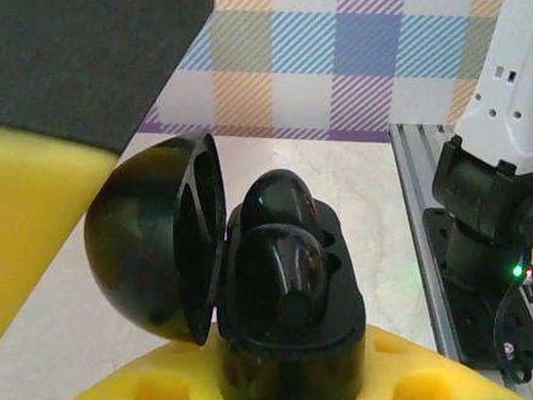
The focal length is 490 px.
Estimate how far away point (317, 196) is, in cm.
57.5
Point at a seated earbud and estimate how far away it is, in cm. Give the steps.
Pixel: (281, 262)
Edge pixels: (280, 225), (280, 325)
Apparent size = 325 − 225 = 100 px
Real size ≈ 1.3 cm
Distance = focal length × real size ÷ apparent size = 490 × 1.3 ÷ 100 = 6.4 cm
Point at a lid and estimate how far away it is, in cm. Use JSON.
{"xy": [154, 221], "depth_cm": 5.9}
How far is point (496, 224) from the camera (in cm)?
36.3
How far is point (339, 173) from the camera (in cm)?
61.9
